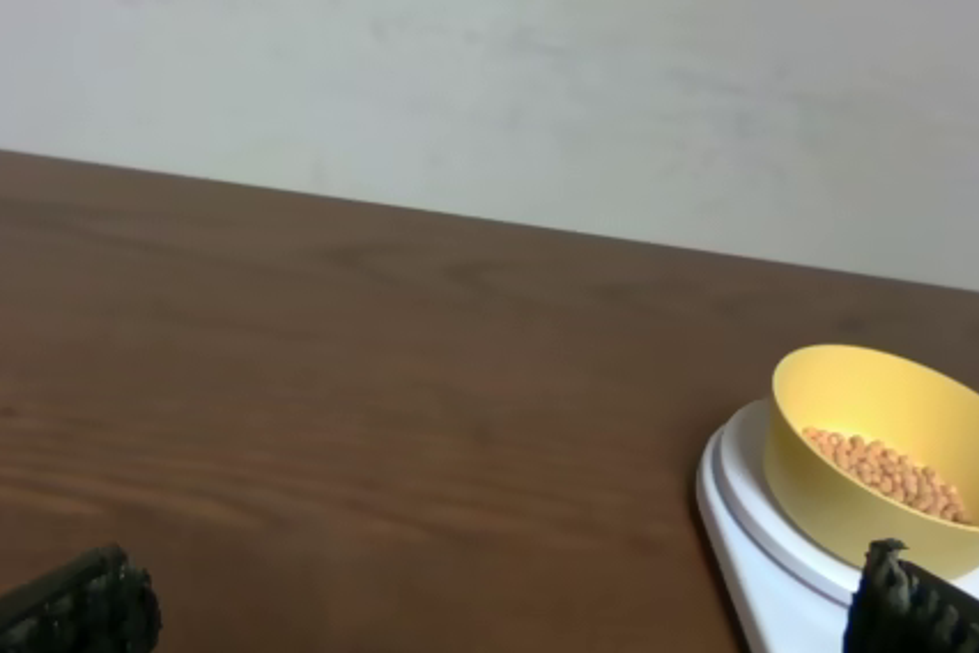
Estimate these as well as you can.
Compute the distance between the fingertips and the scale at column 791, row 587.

24.8 centimetres

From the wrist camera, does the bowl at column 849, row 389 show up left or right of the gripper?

right

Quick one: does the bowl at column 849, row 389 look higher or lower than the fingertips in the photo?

higher

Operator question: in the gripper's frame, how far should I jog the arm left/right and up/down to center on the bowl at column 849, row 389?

16.6 centimetres right; 11.1 centimetres down

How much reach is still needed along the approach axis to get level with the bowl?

24.5 centimetres

